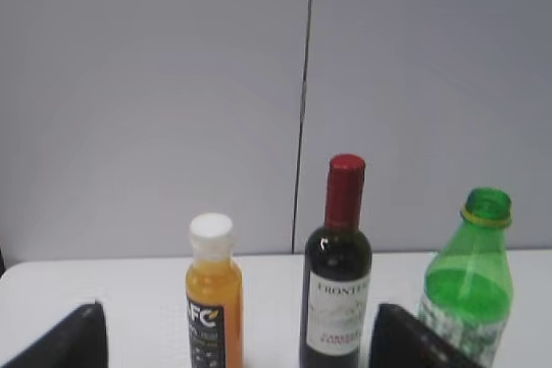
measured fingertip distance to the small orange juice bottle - 290 millimeters
